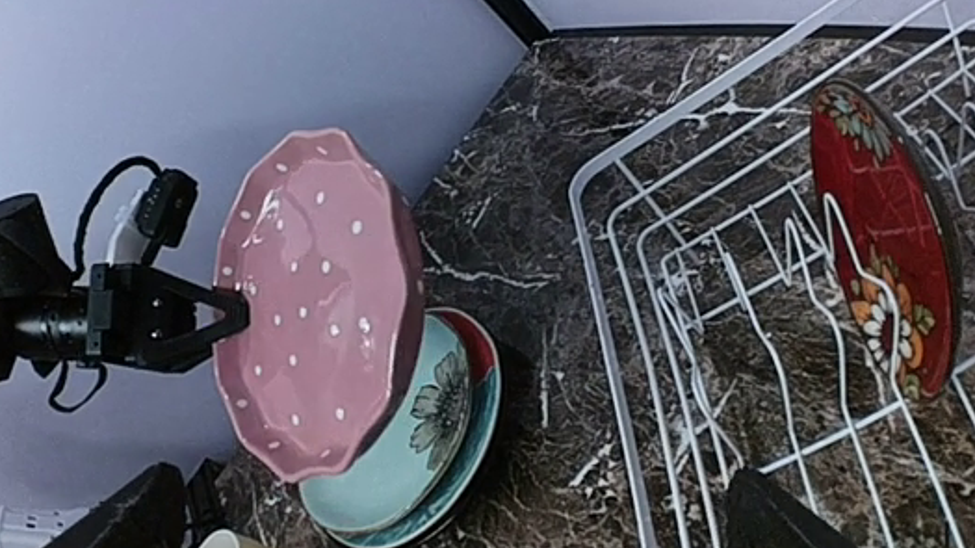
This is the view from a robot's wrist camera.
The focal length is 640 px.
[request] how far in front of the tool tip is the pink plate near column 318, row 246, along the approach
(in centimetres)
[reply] roughly 24.0 centimetres
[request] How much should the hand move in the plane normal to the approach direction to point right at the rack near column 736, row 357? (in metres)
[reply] right by 0.175 metres, down by 0.162 metres
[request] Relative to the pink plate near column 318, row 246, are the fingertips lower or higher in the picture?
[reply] lower
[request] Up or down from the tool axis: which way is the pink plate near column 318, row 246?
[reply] down
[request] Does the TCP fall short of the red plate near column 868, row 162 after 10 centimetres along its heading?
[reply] yes
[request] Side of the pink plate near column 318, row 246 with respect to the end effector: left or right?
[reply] left
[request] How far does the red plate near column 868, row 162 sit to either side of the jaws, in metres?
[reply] right by 0.182 metres
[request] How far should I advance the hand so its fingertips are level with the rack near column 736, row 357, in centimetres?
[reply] roughly 22.0 centimetres
